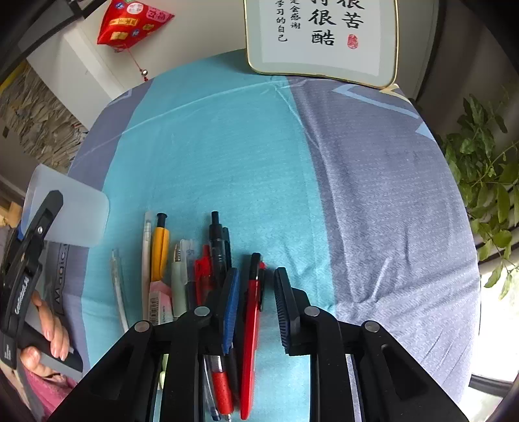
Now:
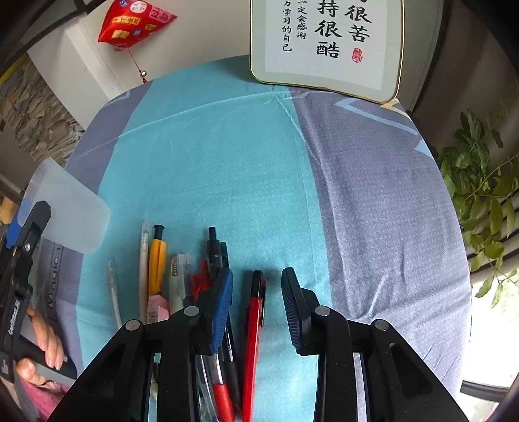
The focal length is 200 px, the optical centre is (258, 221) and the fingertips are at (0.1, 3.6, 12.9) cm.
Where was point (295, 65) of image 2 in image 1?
[292, 54]
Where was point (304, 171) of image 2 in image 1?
[302, 156]
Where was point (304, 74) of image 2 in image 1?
[300, 62]
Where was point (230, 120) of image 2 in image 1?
[229, 111]
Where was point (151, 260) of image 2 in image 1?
[155, 248]
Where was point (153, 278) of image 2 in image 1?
[156, 265]
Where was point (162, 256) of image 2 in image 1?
[165, 244]
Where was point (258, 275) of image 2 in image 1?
[257, 257]
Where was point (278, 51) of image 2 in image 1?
[273, 41]
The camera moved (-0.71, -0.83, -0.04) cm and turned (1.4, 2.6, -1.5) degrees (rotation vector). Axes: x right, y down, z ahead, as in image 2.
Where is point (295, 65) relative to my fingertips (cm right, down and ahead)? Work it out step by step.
Same point in image 1: (292, 54)
Lens distortion: too large to triangulate
Depth ≈ 19.0 cm
Right of the camera ≈ 4.7 cm
Down from the camera ≈ -19.5 cm
Offset = (right, down, depth) − fingertips = (4.7, -19.5, 19.0) − (0.1, 3.6, 12.9) = (4.6, -23.1, 6.1) cm
Between the fingers? no
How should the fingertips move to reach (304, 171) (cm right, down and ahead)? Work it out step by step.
Same point in image 1: (302, 156)
Lens distortion: too large to triangulate
Depth ≈ 16.2 cm
Right of the camera ≈ 3.9 cm
Down from the camera ≈ -4.2 cm
Offset = (right, down, depth) − fingertips = (3.9, -4.2, 16.2) − (0.1, 3.6, 12.9) = (3.8, -7.8, 3.3) cm
Between the fingers? no
